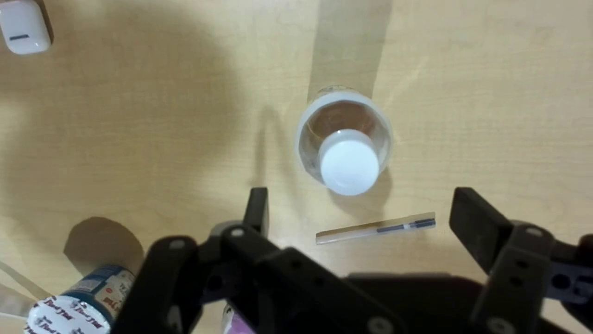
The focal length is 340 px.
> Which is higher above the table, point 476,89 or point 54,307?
Point 54,307.
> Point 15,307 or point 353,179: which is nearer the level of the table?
Point 15,307.
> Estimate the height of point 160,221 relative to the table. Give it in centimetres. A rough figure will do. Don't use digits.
Zero centimetres.
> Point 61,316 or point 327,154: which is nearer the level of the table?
Point 61,316.
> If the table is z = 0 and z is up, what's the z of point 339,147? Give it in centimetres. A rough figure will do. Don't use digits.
Twenty-one centimetres.
